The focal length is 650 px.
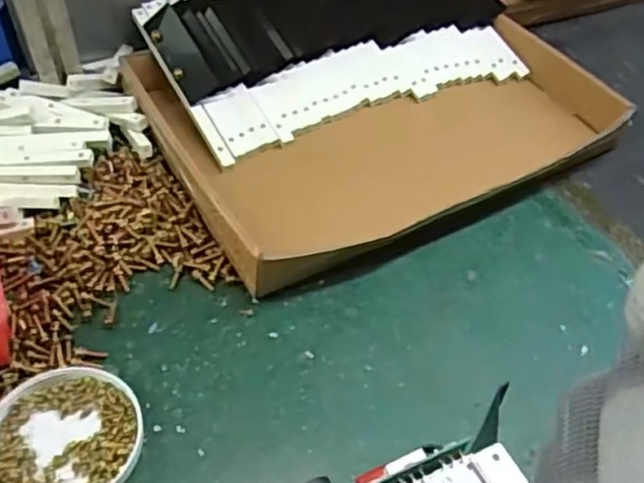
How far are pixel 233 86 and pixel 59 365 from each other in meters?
0.317

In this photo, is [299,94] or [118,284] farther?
[299,94]

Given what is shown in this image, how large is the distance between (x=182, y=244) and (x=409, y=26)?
37.2 cm

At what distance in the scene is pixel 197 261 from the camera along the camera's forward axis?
0.535 m

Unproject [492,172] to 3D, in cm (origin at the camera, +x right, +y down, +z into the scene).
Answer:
(16.7, -6.8, 63.4)

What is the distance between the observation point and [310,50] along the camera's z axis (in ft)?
2.271

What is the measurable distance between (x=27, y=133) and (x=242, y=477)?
14.38 inches

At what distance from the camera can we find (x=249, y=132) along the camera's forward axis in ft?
2.056

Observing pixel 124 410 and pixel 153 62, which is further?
pixel 153 62

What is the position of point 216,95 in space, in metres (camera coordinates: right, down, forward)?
(-0.103, -0.142, 0.641)

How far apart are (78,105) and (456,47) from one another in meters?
0.403

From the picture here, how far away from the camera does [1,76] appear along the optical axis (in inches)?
25.70

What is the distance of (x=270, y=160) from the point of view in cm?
61.5

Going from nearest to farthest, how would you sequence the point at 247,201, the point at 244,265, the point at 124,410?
the point at 124,410, the point at 244,265, the point at 247,201

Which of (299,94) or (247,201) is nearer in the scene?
(247,201)

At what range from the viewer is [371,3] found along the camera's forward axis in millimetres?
740

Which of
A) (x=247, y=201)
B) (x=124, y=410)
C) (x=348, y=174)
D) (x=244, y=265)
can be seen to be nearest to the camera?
(x=124, y=410)

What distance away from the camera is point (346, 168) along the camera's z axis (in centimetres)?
62.7

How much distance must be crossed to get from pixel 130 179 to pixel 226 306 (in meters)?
0.156

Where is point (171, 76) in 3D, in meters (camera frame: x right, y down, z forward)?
(-0.147, -0.161, 0.645)

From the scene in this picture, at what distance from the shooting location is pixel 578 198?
23.97 inches

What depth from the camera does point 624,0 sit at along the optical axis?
2.728 feet

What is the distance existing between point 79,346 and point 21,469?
94 millimetres
